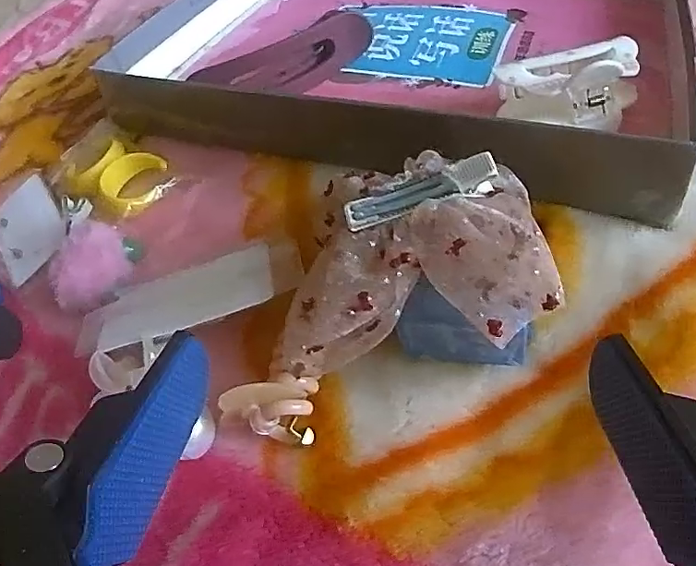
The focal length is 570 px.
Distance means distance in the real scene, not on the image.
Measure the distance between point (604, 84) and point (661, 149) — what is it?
0.194 feet

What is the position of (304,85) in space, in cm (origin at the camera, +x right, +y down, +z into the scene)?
(-2.5, -10.4, 28.9)

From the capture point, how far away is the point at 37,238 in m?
0.25

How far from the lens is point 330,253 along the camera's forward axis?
0.17 metres

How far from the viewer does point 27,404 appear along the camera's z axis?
0.21 meters

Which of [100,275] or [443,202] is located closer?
[443,202]

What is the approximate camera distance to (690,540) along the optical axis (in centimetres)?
6.7

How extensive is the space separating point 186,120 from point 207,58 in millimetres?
96

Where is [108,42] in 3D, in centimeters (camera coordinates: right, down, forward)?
(-19.5, -18.3, 39.3)

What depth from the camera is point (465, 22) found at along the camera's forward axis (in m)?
0.31

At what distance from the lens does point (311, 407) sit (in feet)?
0.61

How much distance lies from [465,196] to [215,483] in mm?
126

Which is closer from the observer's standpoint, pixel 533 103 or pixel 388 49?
pixel 533 103

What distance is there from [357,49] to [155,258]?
0.521 ft

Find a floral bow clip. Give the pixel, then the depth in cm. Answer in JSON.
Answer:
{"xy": [432, 253], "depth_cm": 15.5}

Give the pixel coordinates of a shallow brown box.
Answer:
(404, 142)

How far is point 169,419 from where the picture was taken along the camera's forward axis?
0.336ft

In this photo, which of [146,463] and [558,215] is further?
[558,215]

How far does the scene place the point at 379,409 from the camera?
18.9cm
